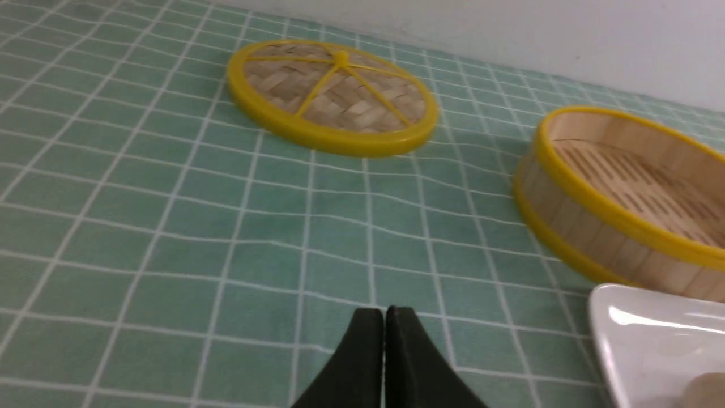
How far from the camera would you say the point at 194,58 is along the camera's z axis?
0.547m

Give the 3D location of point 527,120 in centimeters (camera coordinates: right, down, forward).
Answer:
(19.6, -10.9, 62.3)

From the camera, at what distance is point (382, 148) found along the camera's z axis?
1.554 ft

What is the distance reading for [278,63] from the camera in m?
0.520

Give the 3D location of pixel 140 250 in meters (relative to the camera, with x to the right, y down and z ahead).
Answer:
(-0.142, 0.025, 0.324)

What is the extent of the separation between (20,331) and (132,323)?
5.3 cm

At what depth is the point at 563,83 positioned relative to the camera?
0.763 metres

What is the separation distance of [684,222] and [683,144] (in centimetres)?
10.2

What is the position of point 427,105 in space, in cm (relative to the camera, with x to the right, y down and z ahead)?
(6.7, -11.2, 54.5)

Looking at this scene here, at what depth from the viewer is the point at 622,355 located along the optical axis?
1.114 feet

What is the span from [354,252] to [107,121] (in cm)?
23.6

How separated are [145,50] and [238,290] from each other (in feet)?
1.127

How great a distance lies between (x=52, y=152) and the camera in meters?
0.378

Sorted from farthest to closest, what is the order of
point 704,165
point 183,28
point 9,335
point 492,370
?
point 183,28 > point 704,165 > point 492,370 > point 9,335

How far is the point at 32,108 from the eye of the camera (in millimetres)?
414

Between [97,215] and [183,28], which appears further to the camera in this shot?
[183,28]

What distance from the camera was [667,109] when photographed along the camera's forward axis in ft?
2.563

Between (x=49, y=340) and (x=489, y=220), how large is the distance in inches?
12.83

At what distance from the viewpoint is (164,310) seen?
11.53 inches

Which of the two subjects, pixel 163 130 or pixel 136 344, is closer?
pixel 136 344

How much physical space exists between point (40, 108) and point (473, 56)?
582mm

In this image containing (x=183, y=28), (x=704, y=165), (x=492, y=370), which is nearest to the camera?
(x=492, y=370)

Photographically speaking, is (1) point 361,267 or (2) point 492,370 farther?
(1) point 361,267
